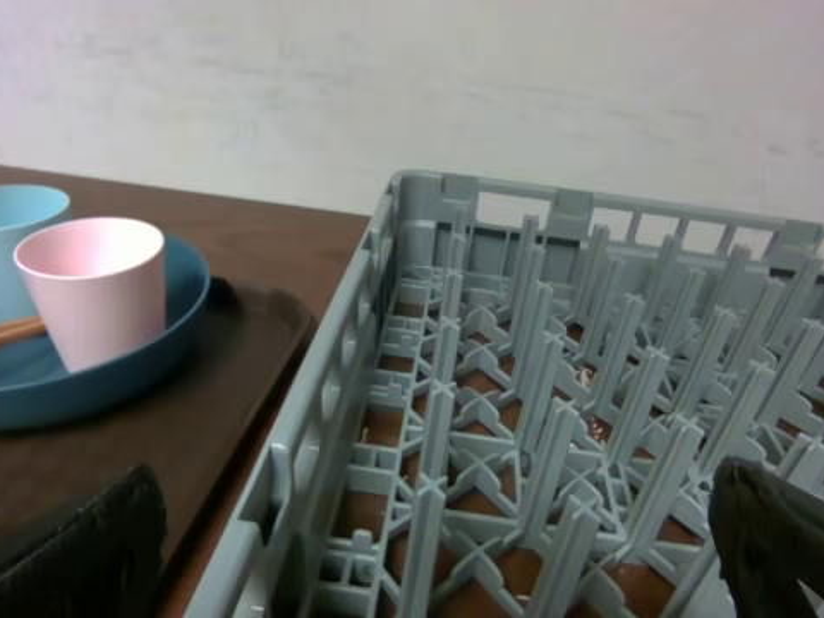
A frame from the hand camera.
Measured from the fingertips, the plate near (4, 392) is 0.27 m away.
